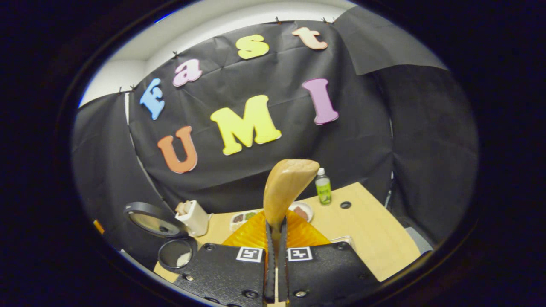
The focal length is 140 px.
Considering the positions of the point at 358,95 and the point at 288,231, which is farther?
the point at 358,95

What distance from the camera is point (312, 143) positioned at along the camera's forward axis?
797 millimetres

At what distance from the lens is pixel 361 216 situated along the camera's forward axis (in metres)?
0.43

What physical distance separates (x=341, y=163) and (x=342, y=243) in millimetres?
865

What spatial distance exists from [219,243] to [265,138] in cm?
69.6

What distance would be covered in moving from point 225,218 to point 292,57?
1202 mm

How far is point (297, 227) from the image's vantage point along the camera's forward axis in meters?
0.10

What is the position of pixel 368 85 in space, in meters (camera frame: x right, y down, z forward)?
(0.657, -0.552, 0.653)

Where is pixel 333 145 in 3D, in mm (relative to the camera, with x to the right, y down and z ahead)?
(378, -77, 800)

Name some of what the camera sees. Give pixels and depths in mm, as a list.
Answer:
- wooden spoon (285, 189): 96 mm
- table (375, 230): 328 mm

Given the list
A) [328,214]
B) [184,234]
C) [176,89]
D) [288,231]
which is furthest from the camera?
[176,89]

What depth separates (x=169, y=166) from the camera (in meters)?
0.74

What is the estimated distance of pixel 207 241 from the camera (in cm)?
52.5

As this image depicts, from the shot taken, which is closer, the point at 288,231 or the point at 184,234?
the point at 288,231

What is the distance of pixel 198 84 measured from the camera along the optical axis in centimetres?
66.9

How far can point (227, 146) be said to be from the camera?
0.79 meters

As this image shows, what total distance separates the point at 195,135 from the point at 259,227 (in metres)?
0.84

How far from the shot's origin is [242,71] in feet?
2.22
